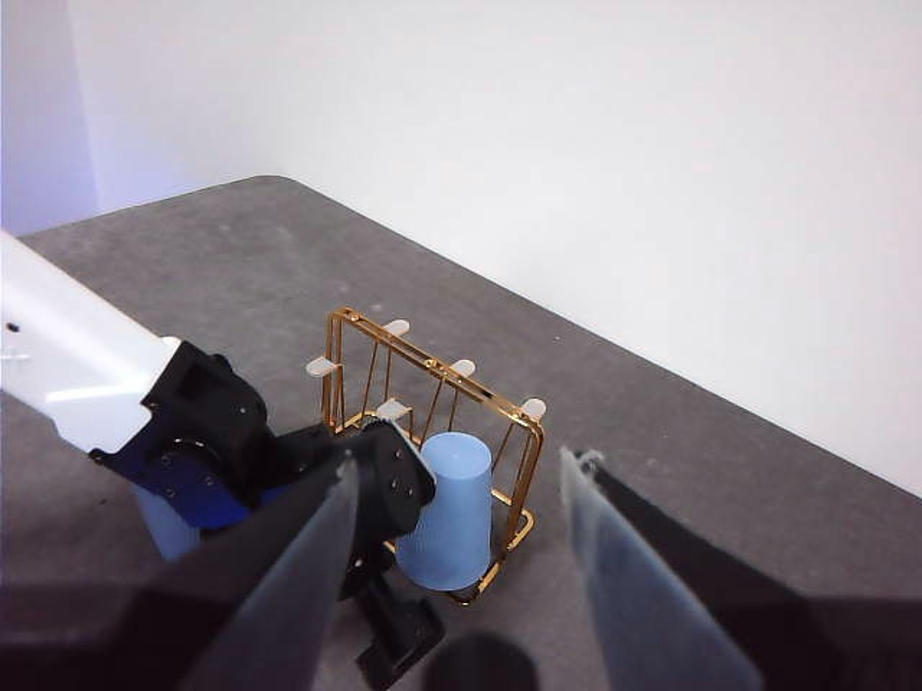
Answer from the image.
What's the fingertip-to-target distance if the target is the cup near (451, 511) (cm)? Answer: around 38.1 cm
